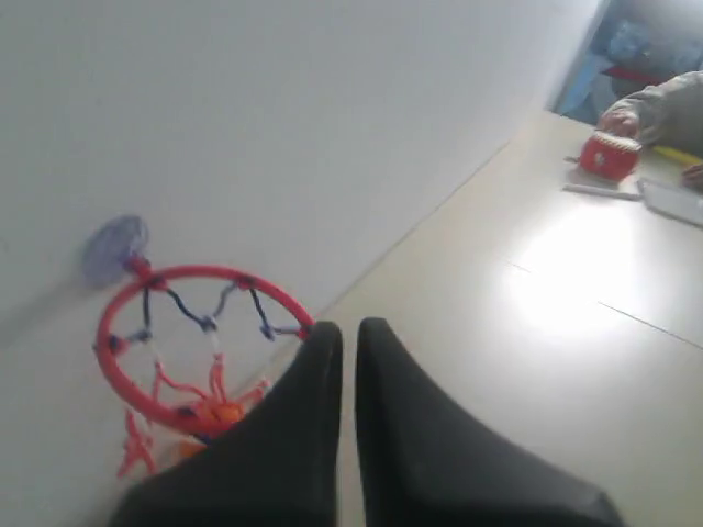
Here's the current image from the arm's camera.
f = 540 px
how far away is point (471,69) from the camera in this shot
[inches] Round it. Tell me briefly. Along the camera's viewing axis, point (471,69) is 29 inches out.
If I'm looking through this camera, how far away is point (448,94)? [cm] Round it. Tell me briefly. The z-distance from the camera to point (448,94) is 70 centimetres.
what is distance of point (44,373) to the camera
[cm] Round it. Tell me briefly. The z-distance from the camera to point (44,373) is 27 centimetres.
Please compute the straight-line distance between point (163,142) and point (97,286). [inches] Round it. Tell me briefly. As the crow flies, point (163,142) to point (97,286) is 3 inches.
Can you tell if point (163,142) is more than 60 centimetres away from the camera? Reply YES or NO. NO
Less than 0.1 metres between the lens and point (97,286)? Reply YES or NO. NO
